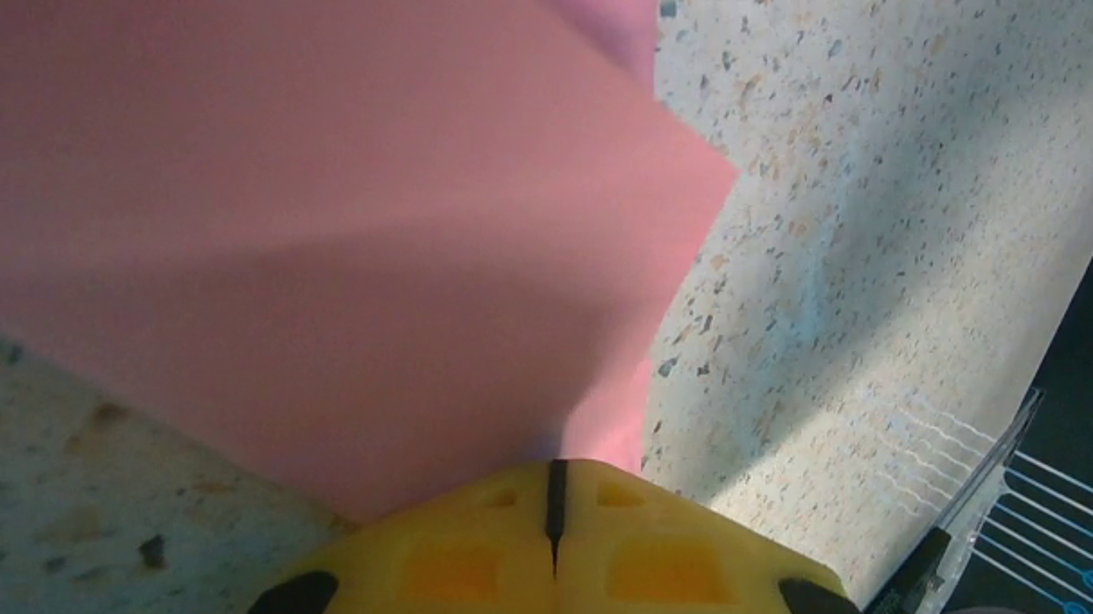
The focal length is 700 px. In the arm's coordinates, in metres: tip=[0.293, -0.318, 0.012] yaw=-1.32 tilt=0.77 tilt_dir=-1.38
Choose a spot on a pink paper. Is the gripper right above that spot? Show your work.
Pink paper: pixel (330, 170)
Going straight down, the gripper lands at: (542, 486)
Error right in the image ≈ -0.022 m
Error up in the image ≈ 0.053 m
Image right, in the arm's axes = (cos(yaw), sin(yaw)) = (cos(-1.32), sin(-1.32)) = (0.248, -0.969)
Image up, in the arm's axes = (-sin(yaw), cos(yaw)) = (0.969, 0.248)
Move = error right * image right + error up * image up = -0.022 * (0.248, -0.969) + 0.053 * (0.969, 0.248) = (0.046, 0.034) m
New position = tip + move = (0.293, -0.318) + (0.046, 0.034) = (0.339, -0.284) m
Length of the move = sqrt(0.046^2 + 0.034^2) = 0.057 m
Lined up (within 0.02 m)? 0.057 >= 0.02, so no
